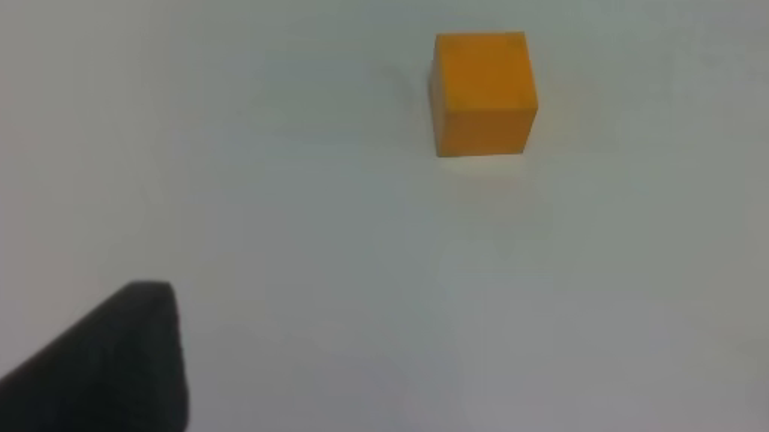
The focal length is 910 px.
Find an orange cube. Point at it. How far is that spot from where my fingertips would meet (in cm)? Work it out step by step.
Where the fingertips would meet: at (490, 311), depth ≈ 12.4 cm
Orange cube: at (486, 95), depth ≈ 36.2 cm
Forward = object depth − fingertip depth = 36.2 − 12.4 = 23.8 cm
Right of the fingertips ≈ 0.5 cm
Down from the fingertips ≈ -2.8 cm
Total distance = √(forward² + right² + down²) = √(23.8² + 0.5² + (-2.8)²) = 24.0 cm
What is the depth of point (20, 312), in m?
0.327
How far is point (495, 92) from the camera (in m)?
0.363
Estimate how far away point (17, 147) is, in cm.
36.9
